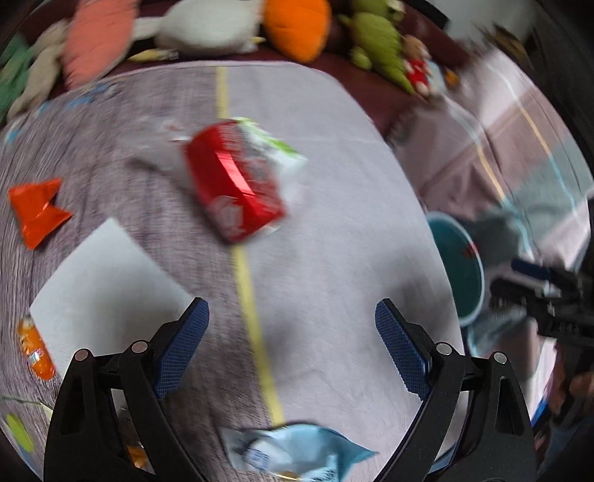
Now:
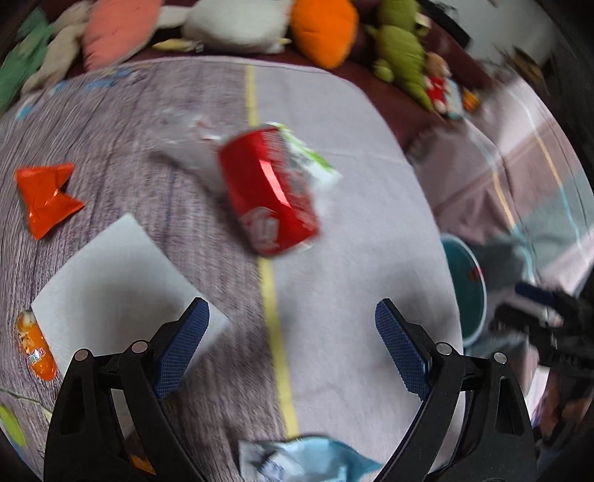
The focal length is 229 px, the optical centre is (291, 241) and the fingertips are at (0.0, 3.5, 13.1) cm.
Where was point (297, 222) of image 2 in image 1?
[259, 206]
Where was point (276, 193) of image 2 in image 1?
[234, 181]
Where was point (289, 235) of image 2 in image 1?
[253, 220]
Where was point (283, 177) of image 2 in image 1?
[242, 165]
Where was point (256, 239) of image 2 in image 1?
[222, 227]
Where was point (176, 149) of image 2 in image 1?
[151, 153]
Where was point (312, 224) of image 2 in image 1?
[276, 208]
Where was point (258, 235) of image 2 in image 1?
[223, 223]
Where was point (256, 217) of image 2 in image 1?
[219, 206]
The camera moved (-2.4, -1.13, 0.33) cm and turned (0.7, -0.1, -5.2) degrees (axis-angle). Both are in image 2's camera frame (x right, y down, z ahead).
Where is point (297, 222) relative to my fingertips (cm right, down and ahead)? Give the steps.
In image 1: (259, 206)
Lens distortion: small
With the camera's turn undone = (259, 206) rotated by (-0.7, 0.1, 5.2) degrees = (263, 206)
Shift in x = 263 - 297 = -34 px
Pixels from centre = 263 - 291 = -28 px
Depth = (focal length × move right - pixels from centre × move ahead) / shift = (229 × (-2.4) - (-28) × 0.33) / (-34) = (-549.6 - (-9.24)) / (-34) = -540.36 / (-34) = 15.9 cm
Right of the camera = (x - centre x) × depth / focal length = (297 - 291) × 15.9 / 229 = 0.4 cm
Down from the camera = (y - centre y) × depth / focal length = (222 - 241) × 15.9 / 229 = -1.3 cm
From the fingertips = (right, down, depth) - fingertips = (0.4, -1.3, 15.9) - (0.0, 3.5, 13.1) = (0.4, -4.8, 2.8) cm
Would the fingertips close on that exact spot? no
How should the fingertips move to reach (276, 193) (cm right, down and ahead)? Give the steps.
In image 1: (234, 181)
Lens distortion: small
With the camera's turn undone = (234, 181) rotated by (-0.7, 0.1, 5.2) degrees = (240, 179)
Shift in x = 240 - 276 = -36 px
Pixels from centre = 240 - 291 = -51 px
Depth = (focal length × move right - pixels from centre × move ahead) / shift = (229 × (-2.4) - (-51) × 0.33) / (-36) = (-549.6 - (-16.83)) / (-36) = -532.77 / (-36) = 14.8 cm
Right of the camera = (x - centre x) × depth / focal length = (276 - 291) × 14.8 / 229 = -1.0 cm
Down from the camera = (y - centre y) × depth / focal length = (193 - 241) × 14.8 / 229 = -3.1 cm
From the fingertips = (right, down, depth) - fingertips = (-1.0, -3.1, 14.8) - (0.0, 3.5, 13.1) = (-1.0, -6.6, 1.7) cm
Would the fingertips close on that exact spot? no
